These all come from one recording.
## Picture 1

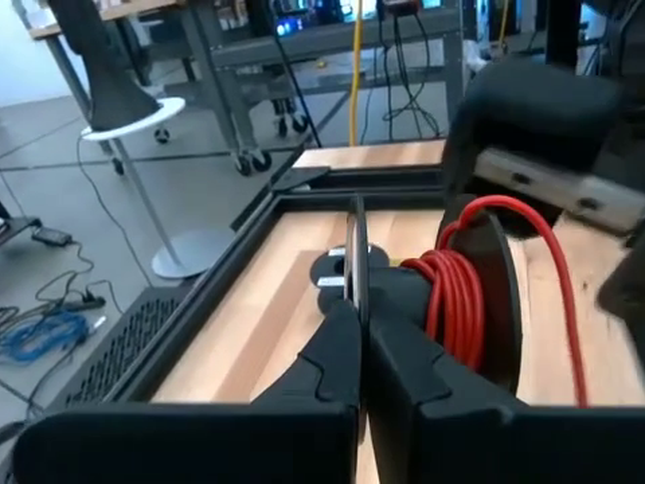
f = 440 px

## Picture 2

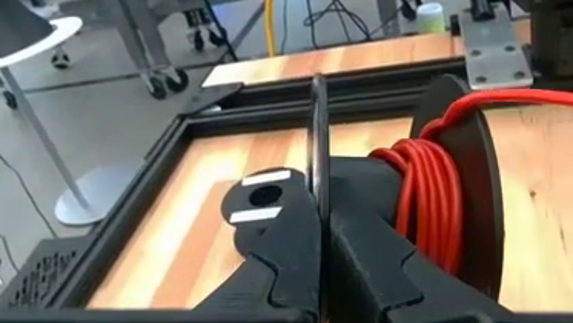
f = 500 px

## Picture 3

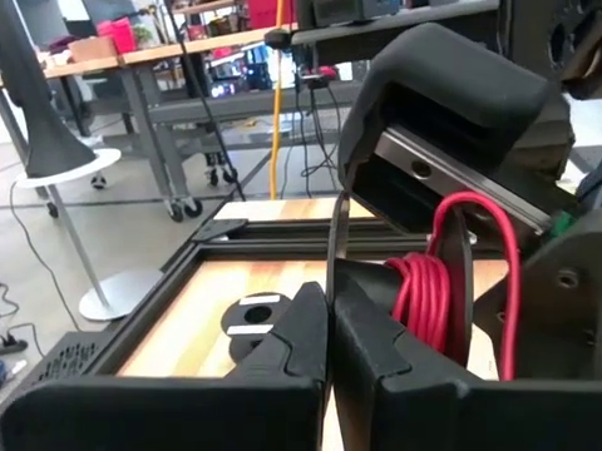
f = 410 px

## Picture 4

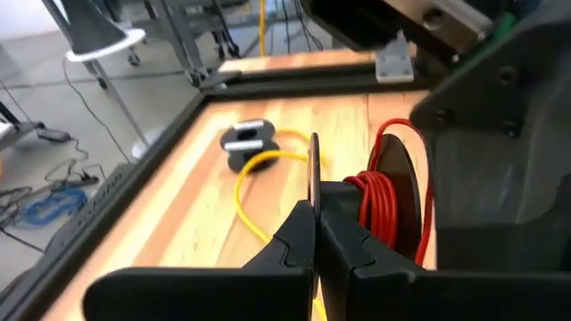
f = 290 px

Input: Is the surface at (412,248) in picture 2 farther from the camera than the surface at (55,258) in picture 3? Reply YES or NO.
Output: NO
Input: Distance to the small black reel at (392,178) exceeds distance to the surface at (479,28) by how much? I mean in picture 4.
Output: 4.0 centimeters
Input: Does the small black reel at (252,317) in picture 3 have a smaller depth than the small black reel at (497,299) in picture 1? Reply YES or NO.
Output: NO
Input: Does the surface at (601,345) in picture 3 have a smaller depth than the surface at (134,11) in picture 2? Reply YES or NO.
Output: YES
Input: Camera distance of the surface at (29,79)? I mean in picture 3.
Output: 139.8 centimeters
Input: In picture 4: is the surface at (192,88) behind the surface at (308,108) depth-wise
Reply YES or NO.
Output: YES
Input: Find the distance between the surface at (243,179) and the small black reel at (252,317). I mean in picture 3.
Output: 266.1 centimeters
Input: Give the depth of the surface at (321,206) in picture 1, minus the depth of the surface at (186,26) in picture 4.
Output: -167.8 centimeters
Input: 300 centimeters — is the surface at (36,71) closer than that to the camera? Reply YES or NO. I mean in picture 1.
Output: NO
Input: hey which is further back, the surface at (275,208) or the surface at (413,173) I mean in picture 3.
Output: the surface at (275,208)
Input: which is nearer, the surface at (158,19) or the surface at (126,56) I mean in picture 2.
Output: the surface at (158,19)
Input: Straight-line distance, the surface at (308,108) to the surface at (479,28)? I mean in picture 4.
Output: 35.3 centimeters
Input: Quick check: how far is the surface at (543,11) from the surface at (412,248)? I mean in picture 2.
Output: 38.8 centimeters
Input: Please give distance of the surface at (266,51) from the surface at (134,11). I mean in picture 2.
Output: 70.9 centimeters
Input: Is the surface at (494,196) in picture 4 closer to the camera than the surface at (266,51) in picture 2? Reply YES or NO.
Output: YES
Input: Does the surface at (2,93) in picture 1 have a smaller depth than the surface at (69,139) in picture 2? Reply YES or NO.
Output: NO
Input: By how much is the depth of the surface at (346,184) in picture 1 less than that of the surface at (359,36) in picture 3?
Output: 17.5 centimeters
